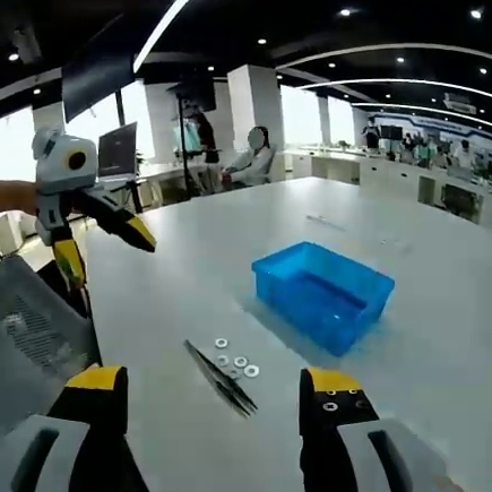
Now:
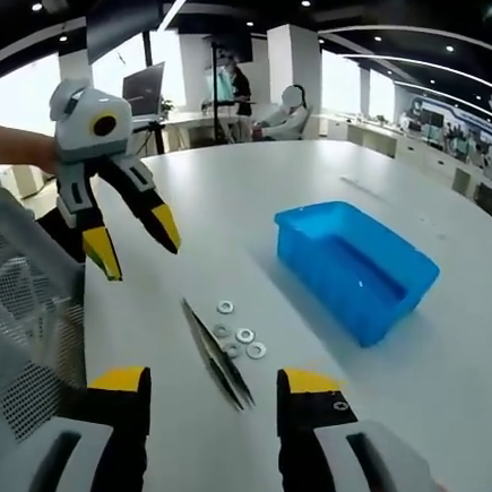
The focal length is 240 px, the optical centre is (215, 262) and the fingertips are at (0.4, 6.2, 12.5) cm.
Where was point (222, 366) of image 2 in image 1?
[227, 386]
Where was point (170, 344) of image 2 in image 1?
[181, 376]
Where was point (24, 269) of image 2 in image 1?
[41, 325]
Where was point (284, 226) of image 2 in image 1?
[260, 272]
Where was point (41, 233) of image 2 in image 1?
[52, 293]
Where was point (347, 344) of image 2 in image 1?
[324, 356]
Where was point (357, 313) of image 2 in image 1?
[328, 331]
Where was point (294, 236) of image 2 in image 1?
[269, 279]
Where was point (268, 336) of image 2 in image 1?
[258, 359]
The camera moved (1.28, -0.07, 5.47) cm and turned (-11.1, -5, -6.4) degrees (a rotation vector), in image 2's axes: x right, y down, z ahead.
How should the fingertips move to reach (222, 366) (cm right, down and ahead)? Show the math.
Match in image 1: (227, 386)
Lens distortion: too large to triangulate
Estimated depth: about 17.6 cm
Right of the camera: about 0.5 cm
Down from the camera: about 8.2 cm
From the fingertips = (right, down, depth) - fingertips = (0.5, 8.2, 17.6) - (0.4, 6.2, 12.5) = (0.1, 2.0, 5.1) cm
If I closed now, would that point be between the fingertips? no
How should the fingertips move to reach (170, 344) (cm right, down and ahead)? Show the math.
Match in image 1: (181, 376)
Lens distortion: too large to triangulate
Estimated depth: about 19.4 cm
Right of the camera: about -3.9 cm
Down from the camera: about 7.0 cm
From the fingertips = (right, down, depth) - fingertips = (-3.9, 7.0, 19.4) - (0.4, 6.2, 12.5) = (-4.3, 0.8, 6.9) cm
If I closed now, would that point be between the fingertips? no
